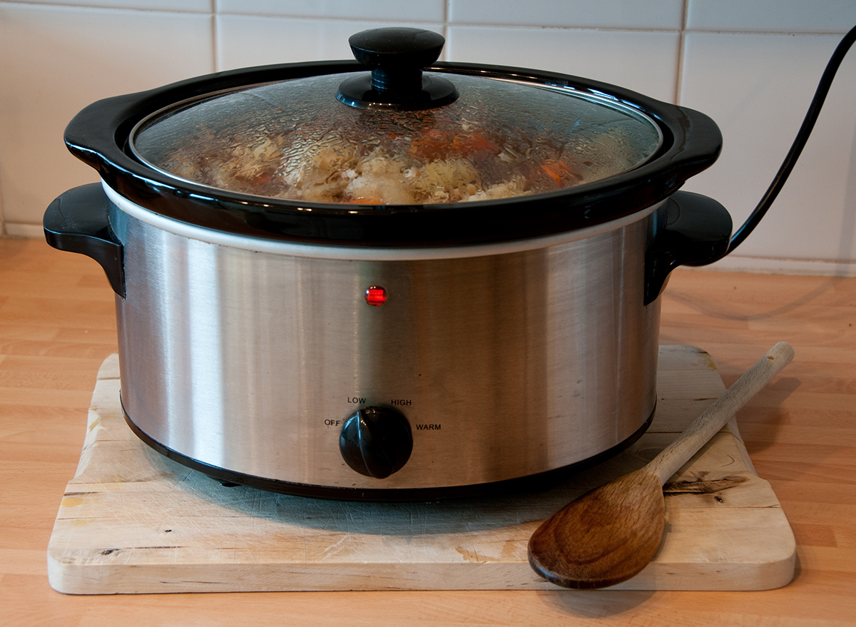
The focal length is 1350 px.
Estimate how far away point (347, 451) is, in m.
0.72
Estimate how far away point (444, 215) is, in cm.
66.4
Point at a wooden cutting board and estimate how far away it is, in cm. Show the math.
Location: (397, 541)
Opposite edges: (53, 531), (777, 506)
Size in pixels = sqrt((777 - 53)**2 + (531 - 506)**2) = 724 px
Actual size ~ 41.2 cm
Distance = focal length * actual size / size in pixels = 1350 * 41.2 / 724 = 76.8 cm
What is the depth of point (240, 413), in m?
0.74
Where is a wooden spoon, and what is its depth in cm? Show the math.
Location: (634, 501)
Opposite edges: (549, 580), (791, 347)
Size in pixels = sqrt((791 - 549)**2 + (580 - 347)**2) = 336 px
Actual size ~ 18.8 cm
Distance = focal length * actual size / size in pixels = 1350 * 18.8 / 336 = 75.5 cm
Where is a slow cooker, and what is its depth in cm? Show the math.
Location: (389, 264)
Opposite edges: (55, 244), (722, 255)
Size in pixels = sqrt((722 - 55)**2 + (255 - 244)**2) = 667 px
Actual size ~ 36.3 cm
Distance = focal length * actual size / size in pixels = 1350 * 36.3 / 667 = 73.5 cm
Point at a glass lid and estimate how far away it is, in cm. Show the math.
Location: (396, 136)
Opposite edges: (131, 140), (658, 136)
Size in pixels = sqrt((658 - 131)**2 + (140 - 136)**2) = 527 px
Actual size ~ 29.8 cm
Distance = focal length * actual size / size in pixels = 1350 * 29.8 / 527 = 76.3 cm
